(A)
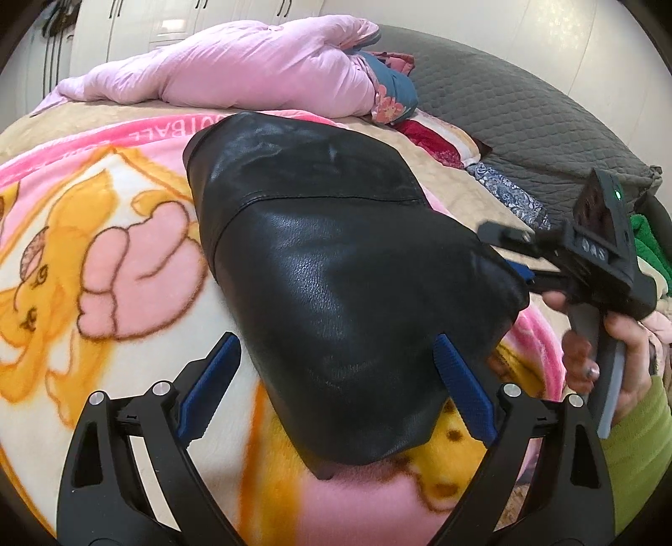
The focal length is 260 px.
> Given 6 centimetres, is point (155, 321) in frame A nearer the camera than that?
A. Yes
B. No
B.
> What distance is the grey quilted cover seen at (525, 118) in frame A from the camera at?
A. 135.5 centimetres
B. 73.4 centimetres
B.
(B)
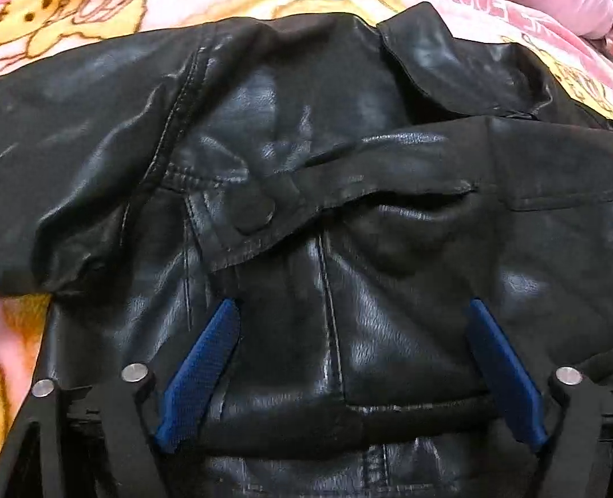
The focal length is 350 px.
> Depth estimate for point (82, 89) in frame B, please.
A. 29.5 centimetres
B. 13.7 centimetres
B.
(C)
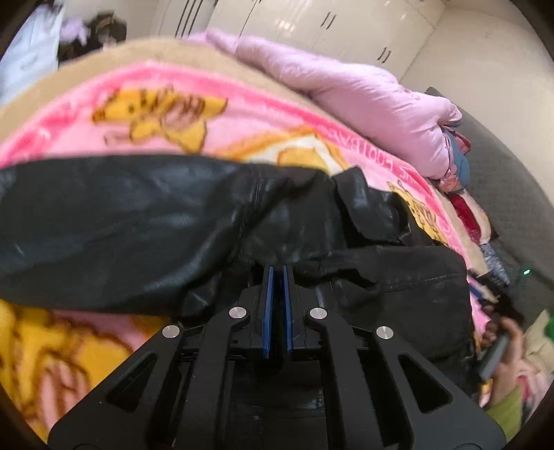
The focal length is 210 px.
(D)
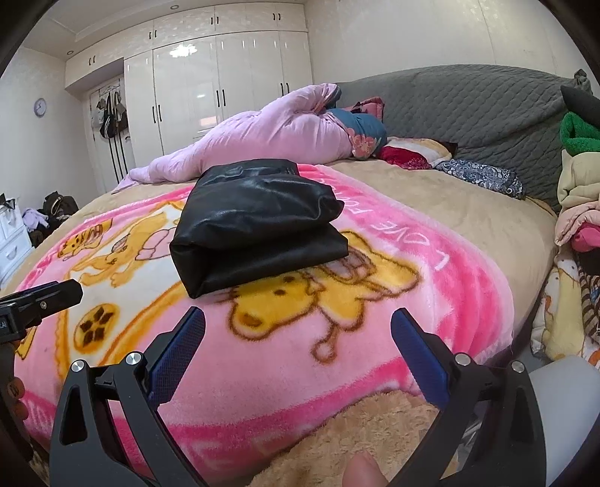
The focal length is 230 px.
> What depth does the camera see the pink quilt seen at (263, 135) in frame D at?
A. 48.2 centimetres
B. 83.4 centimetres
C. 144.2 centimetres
B.
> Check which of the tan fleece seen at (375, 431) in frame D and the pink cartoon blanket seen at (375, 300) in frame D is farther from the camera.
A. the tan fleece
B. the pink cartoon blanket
B.
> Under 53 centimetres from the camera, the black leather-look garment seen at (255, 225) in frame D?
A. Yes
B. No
A.
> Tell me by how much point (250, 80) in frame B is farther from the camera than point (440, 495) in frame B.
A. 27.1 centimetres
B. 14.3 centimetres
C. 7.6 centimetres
C.
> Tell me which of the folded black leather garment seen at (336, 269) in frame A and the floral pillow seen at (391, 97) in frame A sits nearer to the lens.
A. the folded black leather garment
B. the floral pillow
A.
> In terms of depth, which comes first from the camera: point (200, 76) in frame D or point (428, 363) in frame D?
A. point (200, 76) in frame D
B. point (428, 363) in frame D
B.
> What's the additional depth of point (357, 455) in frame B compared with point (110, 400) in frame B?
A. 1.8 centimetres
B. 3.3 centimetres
B.
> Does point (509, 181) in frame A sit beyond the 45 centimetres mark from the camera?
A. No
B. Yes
B.
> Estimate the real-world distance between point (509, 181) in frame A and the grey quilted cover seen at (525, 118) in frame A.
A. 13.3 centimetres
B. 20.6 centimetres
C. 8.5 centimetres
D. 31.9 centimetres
D.
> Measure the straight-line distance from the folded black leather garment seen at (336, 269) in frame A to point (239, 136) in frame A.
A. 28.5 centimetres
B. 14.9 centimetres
B.
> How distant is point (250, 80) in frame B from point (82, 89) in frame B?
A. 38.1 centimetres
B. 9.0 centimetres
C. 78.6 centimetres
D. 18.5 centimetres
B.
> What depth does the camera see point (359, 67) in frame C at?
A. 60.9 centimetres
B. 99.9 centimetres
A.
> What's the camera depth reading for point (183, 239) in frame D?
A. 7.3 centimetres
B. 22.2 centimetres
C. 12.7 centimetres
B.
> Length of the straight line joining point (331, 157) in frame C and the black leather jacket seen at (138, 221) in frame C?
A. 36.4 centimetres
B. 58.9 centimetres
A.
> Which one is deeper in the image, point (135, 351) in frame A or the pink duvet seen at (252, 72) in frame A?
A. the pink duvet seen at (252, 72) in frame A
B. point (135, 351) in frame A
A.
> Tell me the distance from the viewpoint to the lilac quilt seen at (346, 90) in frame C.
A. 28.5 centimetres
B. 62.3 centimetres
B.
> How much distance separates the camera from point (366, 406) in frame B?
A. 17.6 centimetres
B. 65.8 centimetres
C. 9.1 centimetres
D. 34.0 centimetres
C.
